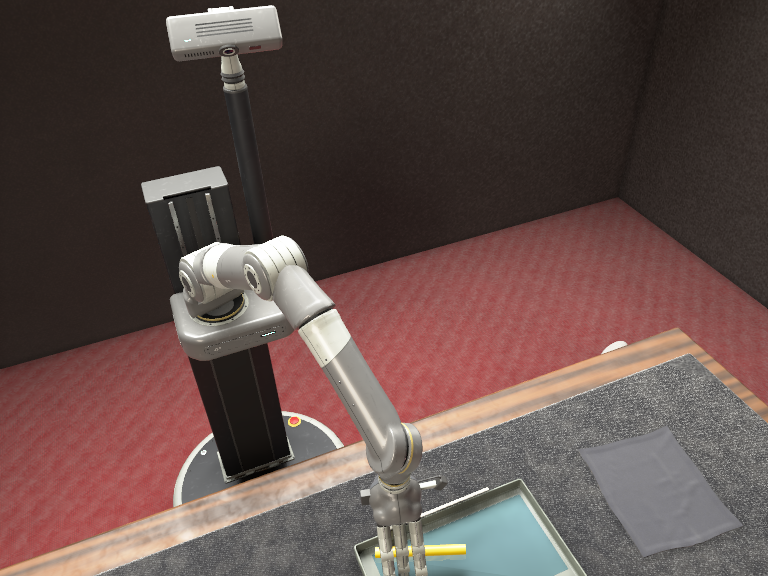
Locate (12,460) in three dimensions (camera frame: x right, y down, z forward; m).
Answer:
(-1.488, 0.691, 2.581)

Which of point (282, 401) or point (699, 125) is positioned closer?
point (282, 401)

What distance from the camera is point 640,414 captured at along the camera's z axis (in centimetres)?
175.8

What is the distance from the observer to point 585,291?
10.711 feet

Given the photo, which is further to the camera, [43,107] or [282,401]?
[282,401]

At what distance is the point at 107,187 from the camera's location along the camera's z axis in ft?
8.75

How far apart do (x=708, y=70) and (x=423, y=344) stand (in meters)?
1.88

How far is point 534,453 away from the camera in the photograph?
167.2cm

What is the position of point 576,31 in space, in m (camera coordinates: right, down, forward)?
(0.929, -1.238, 3.110)

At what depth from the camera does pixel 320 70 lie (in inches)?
107.36

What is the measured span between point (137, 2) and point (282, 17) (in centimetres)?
53.6

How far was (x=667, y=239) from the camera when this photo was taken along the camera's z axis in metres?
3.58

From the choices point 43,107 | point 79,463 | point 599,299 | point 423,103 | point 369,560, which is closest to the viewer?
point 369,560

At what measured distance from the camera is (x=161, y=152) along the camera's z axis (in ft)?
8.76

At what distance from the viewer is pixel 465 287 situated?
331.9cm

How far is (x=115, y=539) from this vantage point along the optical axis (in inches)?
60.96

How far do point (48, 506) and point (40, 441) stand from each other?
1.107 ft

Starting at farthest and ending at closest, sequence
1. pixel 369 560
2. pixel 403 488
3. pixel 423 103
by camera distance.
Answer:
pixel 423 103 → pixel 369 560 → pixel 403 488

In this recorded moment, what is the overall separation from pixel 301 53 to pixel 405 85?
51.7 cm

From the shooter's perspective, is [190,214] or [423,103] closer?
[190,214]

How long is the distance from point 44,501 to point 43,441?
0.991ft

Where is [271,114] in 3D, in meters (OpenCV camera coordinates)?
(-0.481, -0.742, 2.757)

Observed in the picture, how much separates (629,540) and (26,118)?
7.959 feet
